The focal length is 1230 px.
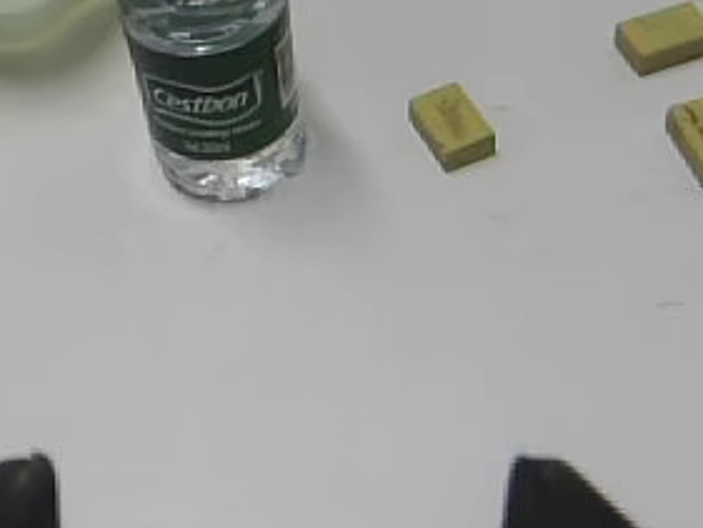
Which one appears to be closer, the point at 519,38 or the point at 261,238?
the point at 261,238

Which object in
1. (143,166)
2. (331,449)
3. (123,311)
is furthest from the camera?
(143,166)

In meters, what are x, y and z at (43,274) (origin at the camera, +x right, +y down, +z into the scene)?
(-0.113, 0.004, 0.445)

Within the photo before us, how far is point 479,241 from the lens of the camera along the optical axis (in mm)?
443

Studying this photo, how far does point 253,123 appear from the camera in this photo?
0.43 metres

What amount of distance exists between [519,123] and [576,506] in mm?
381

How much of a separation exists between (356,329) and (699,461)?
0.12 m

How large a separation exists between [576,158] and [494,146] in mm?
31

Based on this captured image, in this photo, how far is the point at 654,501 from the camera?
38.0 cm

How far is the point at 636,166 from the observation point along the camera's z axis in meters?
0.46

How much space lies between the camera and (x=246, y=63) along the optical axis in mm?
411

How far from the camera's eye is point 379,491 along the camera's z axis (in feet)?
1.26

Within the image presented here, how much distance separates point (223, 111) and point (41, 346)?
0.342 feet

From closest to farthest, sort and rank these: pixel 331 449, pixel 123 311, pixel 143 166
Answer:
pixel 331 449 < pixel 123 311 < pixel 143 166

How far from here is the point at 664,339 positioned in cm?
41.5

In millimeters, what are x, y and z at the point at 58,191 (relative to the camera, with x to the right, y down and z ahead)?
(-114, -28, 469)

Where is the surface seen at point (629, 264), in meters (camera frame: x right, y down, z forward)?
(0.095, 0.000, 0.435)

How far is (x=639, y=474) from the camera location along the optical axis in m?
0.39

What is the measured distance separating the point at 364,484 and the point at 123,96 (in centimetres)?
20.3

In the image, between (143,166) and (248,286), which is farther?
(143,166)

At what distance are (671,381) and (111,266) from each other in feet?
0.65

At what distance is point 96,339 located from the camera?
0.42 metres
